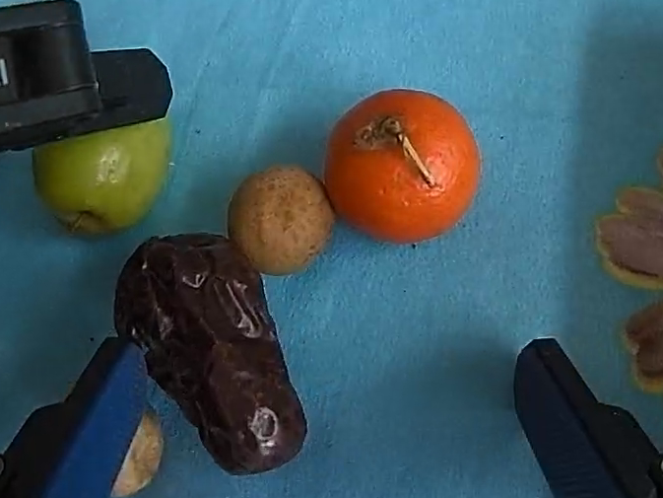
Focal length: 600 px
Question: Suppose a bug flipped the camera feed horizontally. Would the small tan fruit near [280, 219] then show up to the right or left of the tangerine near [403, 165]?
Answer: right

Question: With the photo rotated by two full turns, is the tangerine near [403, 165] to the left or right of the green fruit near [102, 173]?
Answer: right

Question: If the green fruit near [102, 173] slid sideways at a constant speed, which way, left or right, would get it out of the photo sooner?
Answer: left

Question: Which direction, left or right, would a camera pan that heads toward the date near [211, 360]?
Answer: left

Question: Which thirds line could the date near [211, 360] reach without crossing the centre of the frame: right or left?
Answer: left

